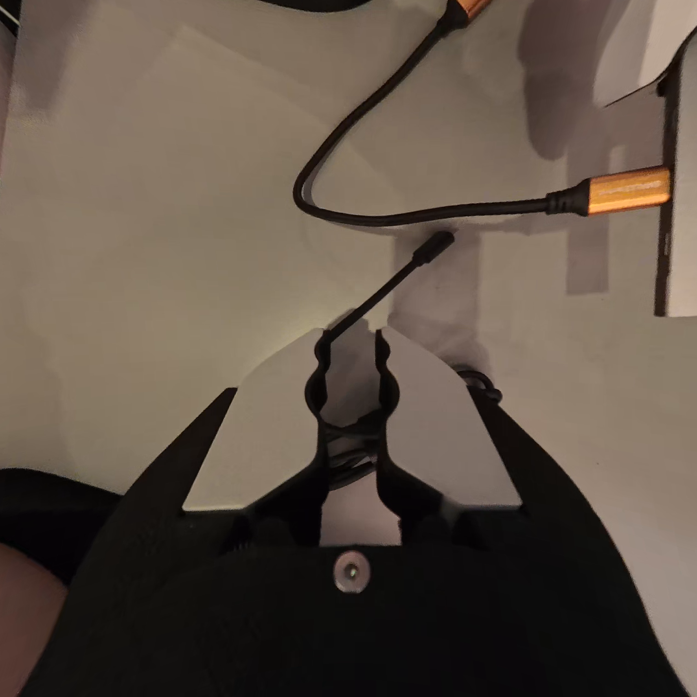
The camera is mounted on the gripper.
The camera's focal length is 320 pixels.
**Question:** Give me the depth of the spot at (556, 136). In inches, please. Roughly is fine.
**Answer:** 7

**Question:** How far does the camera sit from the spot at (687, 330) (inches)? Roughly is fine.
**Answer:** 7

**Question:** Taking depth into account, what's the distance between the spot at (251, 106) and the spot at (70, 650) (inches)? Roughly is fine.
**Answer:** 9

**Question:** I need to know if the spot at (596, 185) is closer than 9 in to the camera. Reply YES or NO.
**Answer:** YES

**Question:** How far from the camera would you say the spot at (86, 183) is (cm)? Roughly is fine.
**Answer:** 19

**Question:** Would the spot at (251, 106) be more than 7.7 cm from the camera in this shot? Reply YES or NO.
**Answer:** YES

